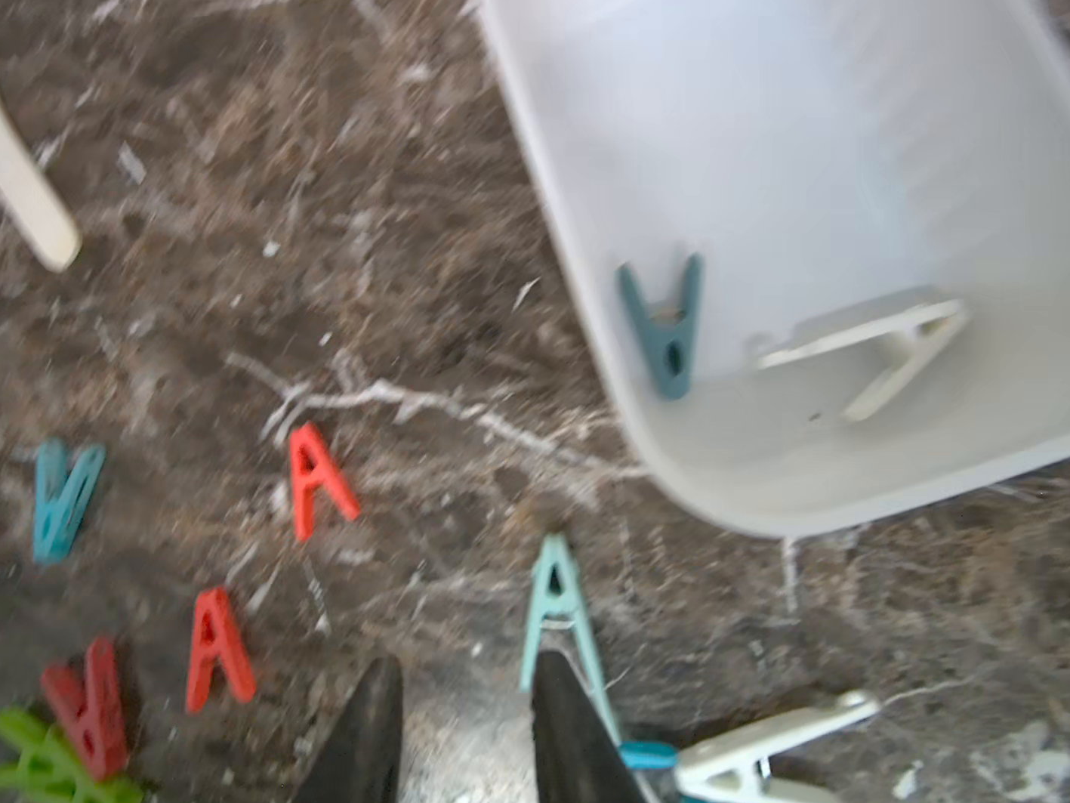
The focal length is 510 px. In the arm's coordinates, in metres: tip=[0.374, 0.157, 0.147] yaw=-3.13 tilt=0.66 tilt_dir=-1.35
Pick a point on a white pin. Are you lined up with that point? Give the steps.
White pin: at (916, 319)
Where the gripper would land if lowered straight down: (517, 572)
Offset right in the picture ~ 0.160 m
Offset up in the picture ~ 0.096 m
Picture right, in the arm's axes = (cos(yaw), sin(yaw)) = (cos(-3.13), sin(-3.13)) = (-1.000, -0.012)
Picture up, in the arm's axes = (-sin(yaw), cos(yaw)) = (0.012, -1.000)
Move = offset right * picture right + offset up * picture up = 0.160 * (-1.000, -0.012) + 0.096 * (0.012, -1.000) = (-0.159, -0.098) m
Goal = tip + move = (0.374, 0.157) + (-0.159, -0.098) = (0.215, 0.059) m
Length of the move = sqrt((-0.159)**2 + (-0.098)**2) = 0.187 m
Lined up (within 0.02 m)? 0.187 >= 0.02, so no
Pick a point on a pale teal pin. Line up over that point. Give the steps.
Pale teal pin: at (559, 610)
Where the gripper would land if lowered straight down: (517, 572)
Offset right in the picture ~ 0.018 m
Offset up in the picture ~ -0.013 m
Picture right, in the arm's axes = (cos(yaw), sin(yaw)) = (cos(-3.13), sin(-3.13)) = (-1.000, -0.012)
Picture up, in the arm's axes = (-sin(yaw), cos(yaw)) = (0.012, -1.000)
Move = offset right * picture right + offset up * picture up = 0.018 * (-1.000, -0.012) + (-0.013) * (0.012, -1.000) = (-0.018, 0.013) m
Goal = tip + move = (0.374, 0.157) + (-0.018, 0.013) = (0.356, 0.170) m
Length of the move = sqrt((-0.018)**2 + 0.013**2) = 0.022 m
Lined up before moving (within 0.02 m)? 0.022 >= 0.02, so no
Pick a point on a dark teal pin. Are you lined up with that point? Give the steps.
Dark teal pin: at (661, 327)
Where the gripper would land if lowered straight down: (517, 572)
Offset right in the picture ~ 0.064 m
Offset up in the picture ~ 0.098 m
Picture right, in the arm's axes = (cos(yaw), sin(yaw)) = (cos(-3.13), sin(-3.13)) = (-1.000, -0.012)
Picture up, in the arm's axes = (-sin(yaw), cos(yaw)) = (0.012, -1.000)
Move = offset right * picture right + offset up * picture up = 0.064 * (-1.000, -0.012) + 0.098 * (0.012, -1.000) = (-0.063, -0.099) m
Goal = tip + move = (0.374, 0.157) + (-0.063, -0.099) = (0.311, 0.058) m
Length of the move = sqrt((-0.063)**2 + (-0.099)**2) = 0.117 m
Lined up (within 0.02 m)? 0.117 >= 0.02, so no
